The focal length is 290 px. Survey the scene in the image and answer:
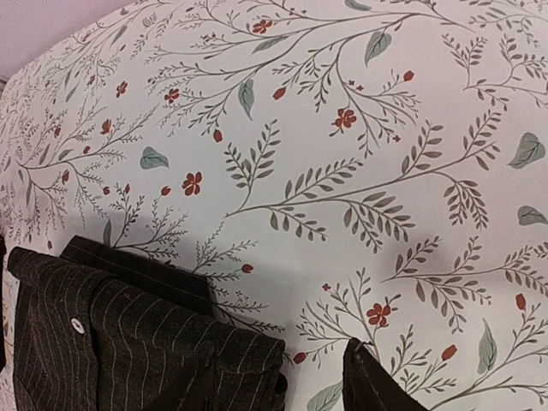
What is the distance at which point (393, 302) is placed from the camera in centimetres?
14.0

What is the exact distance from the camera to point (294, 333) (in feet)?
0.506

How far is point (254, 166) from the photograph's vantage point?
0.179 metres

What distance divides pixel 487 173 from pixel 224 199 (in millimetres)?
159

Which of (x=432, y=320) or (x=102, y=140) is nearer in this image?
(x=432, y=320)

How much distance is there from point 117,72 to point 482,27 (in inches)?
12.77

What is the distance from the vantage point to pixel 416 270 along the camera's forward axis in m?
0.140

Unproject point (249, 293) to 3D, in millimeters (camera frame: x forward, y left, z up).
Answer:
(166, 15, -53)

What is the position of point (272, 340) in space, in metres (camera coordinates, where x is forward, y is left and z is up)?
(0.126, 0.001, -0.064)

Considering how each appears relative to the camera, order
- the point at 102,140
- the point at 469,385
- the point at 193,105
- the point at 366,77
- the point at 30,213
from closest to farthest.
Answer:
1. the point at 469,385
2. the point at 366,77
3. the point at 193,105
4. the point at 102,140
5. the point at 30,213

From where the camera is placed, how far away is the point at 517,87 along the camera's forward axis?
131 mm

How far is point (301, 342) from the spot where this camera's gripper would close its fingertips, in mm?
66

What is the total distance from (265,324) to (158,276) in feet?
0.248

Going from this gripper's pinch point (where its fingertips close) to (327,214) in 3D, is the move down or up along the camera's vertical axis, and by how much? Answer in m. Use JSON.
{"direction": "up", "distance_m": 0.047}

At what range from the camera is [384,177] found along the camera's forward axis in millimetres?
153

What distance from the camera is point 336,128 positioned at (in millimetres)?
166

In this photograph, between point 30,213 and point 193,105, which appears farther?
point 30,213

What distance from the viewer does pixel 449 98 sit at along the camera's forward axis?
14.7cm

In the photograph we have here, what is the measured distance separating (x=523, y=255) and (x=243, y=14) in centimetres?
26.3

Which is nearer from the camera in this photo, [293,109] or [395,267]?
[395,267]

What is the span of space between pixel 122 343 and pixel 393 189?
0.573ft

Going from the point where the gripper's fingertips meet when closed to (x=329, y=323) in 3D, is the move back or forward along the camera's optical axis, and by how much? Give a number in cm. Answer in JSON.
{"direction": "forward", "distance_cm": 5.6}

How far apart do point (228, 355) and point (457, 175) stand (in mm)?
150

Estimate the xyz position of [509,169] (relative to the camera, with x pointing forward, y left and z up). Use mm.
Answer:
(129, -133, 19)

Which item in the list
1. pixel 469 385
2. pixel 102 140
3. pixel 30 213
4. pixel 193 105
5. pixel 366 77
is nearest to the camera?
pixel 469 385

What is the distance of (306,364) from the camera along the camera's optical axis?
149 millimetres

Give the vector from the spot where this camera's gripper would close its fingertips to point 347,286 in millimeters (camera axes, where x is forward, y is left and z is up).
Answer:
(57, -37, 8)
